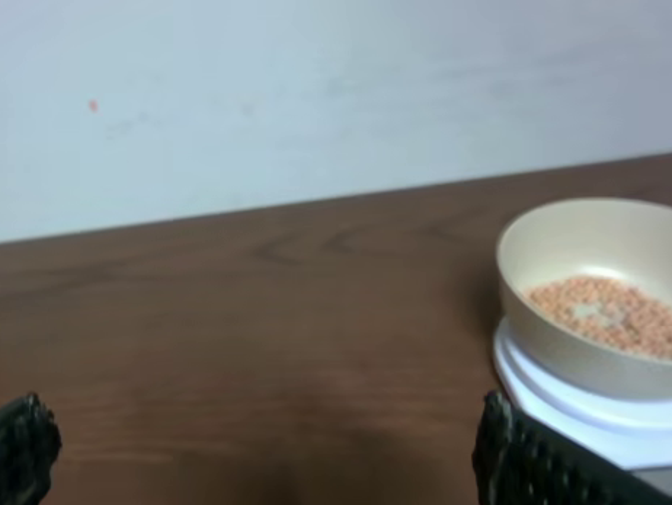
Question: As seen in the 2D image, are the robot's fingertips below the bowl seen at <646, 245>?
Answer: Yes.

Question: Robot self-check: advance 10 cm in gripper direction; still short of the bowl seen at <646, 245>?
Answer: Yes.

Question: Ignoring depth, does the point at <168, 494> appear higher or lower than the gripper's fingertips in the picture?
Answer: Lower.

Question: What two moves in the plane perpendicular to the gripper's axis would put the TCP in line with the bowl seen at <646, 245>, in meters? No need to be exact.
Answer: 0.29 m right, 0.08 m down.

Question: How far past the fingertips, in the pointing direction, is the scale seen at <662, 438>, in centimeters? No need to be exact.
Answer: 15 cm.

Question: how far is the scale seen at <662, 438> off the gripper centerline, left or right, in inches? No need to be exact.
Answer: 10 in right.

